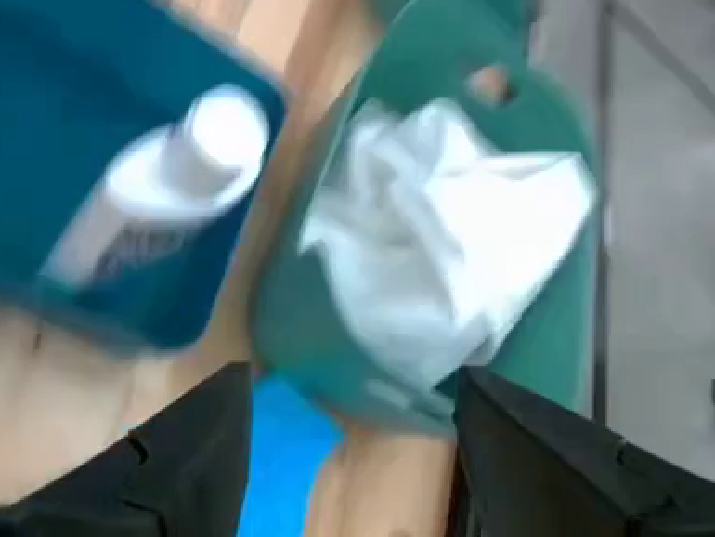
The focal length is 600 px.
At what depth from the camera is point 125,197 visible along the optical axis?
204mm

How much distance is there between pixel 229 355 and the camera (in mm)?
367

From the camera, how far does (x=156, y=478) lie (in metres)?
0.062

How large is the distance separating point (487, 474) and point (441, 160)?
1.113ft

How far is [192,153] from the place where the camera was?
19.4 cm

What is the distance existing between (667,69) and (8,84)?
11.634 feet

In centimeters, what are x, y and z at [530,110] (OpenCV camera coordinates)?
(13.0, -12.0, 48.0)

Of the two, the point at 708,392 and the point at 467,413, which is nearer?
the point at 467,413

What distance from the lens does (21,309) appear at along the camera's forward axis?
0.960ft

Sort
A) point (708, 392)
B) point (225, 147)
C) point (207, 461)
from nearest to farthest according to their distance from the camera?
point (207, 461) → point (225, 147) → point (708, 392)

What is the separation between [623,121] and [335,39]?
259.6 cm

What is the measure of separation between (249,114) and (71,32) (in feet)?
0.745

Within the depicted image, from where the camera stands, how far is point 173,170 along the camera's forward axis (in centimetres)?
20.3

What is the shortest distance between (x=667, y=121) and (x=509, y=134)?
9.787 ft

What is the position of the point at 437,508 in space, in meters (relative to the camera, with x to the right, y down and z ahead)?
(0.056, 0.170, 0.432)

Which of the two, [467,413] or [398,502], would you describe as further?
[398,502]

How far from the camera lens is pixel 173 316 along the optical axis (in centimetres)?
33.6

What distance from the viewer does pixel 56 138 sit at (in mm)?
340

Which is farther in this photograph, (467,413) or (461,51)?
(461,51)

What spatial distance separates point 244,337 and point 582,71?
2.681 meters

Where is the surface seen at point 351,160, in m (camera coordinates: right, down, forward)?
(-0.005, -0.071, 0.401)

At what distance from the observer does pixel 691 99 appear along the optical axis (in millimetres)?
3331

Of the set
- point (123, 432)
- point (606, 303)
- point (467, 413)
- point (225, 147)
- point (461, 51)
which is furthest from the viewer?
point (606, 303)
